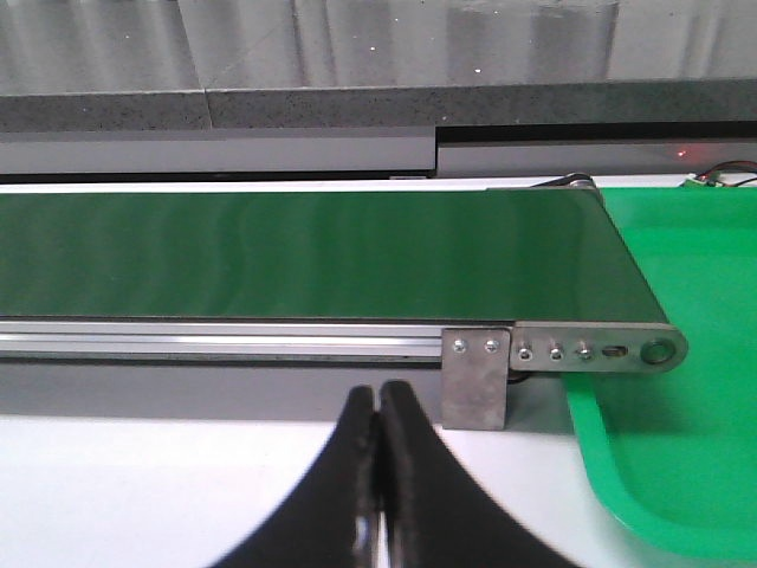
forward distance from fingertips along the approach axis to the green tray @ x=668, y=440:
15.4 cm
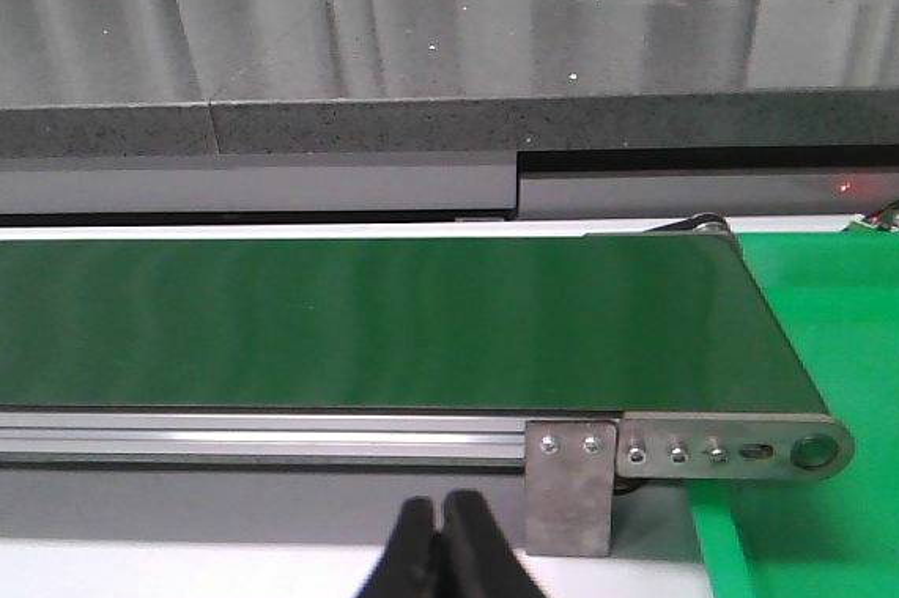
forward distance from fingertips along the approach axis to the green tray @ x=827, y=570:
15.4 cm
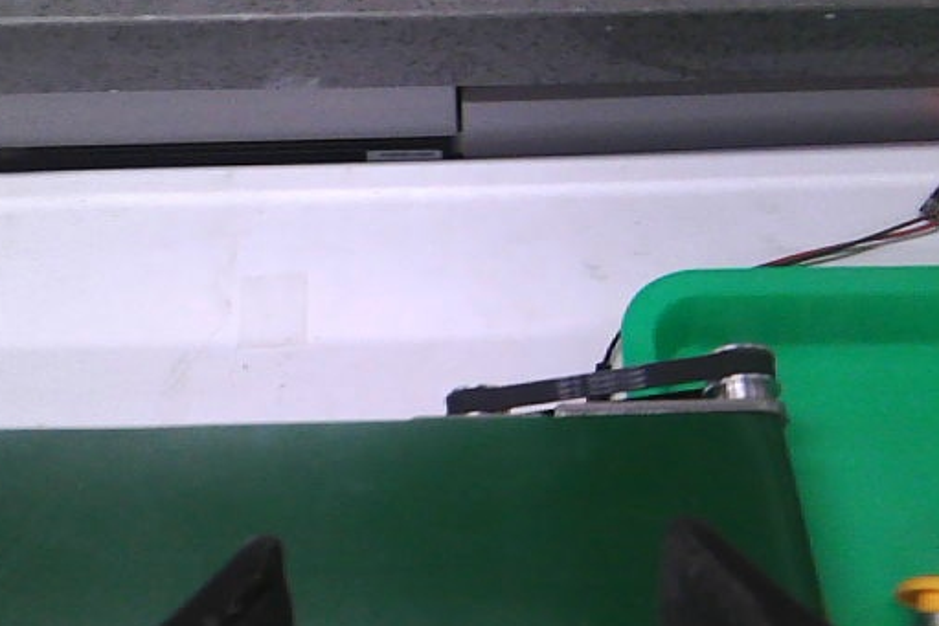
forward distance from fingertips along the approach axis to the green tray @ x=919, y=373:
26.1 cm
